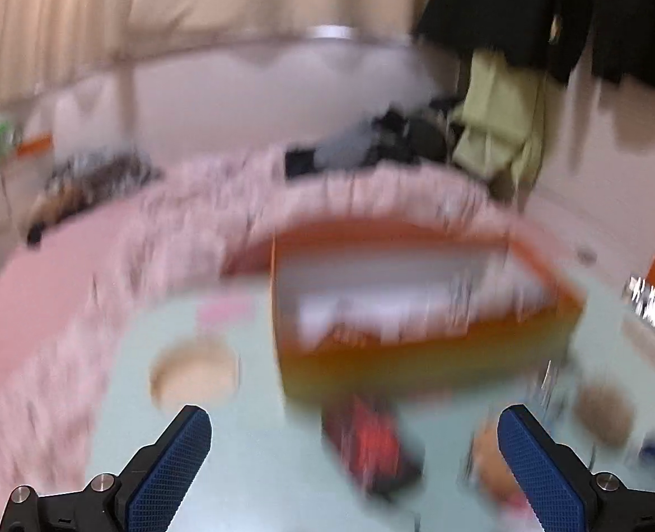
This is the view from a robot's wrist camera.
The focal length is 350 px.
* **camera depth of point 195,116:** 123 centimeters
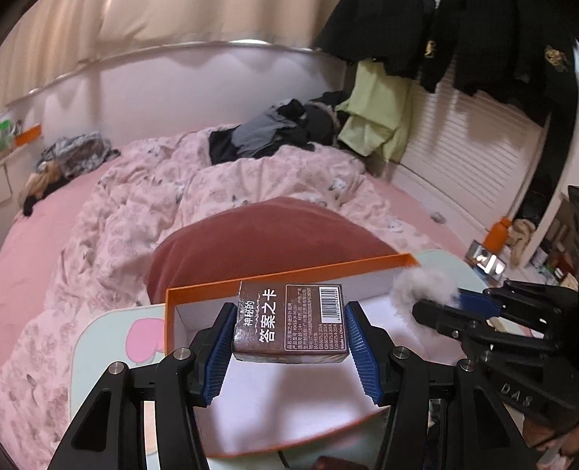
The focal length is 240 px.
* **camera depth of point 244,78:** 100 centimeters
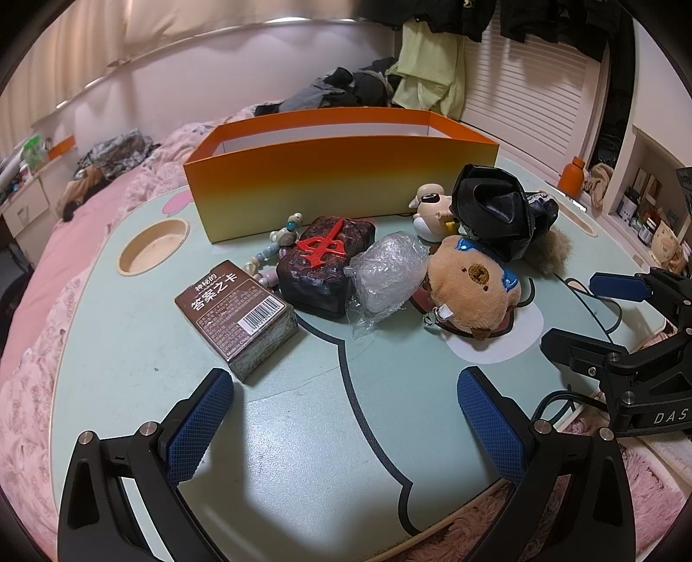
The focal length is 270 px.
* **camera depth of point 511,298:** 12 centimeters
